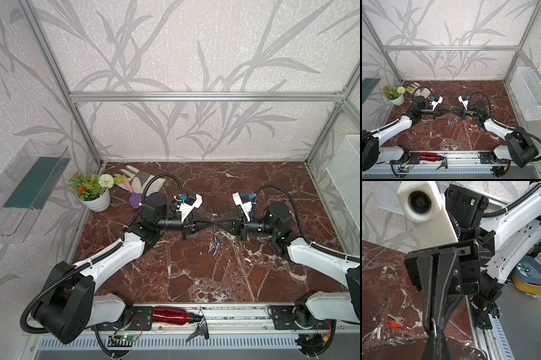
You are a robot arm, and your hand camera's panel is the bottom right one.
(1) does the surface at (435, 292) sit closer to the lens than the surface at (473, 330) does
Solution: yep
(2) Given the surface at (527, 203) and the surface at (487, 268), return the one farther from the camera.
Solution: That would be the surface at (487, 268).
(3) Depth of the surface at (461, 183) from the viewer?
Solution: About 56.3 cm.
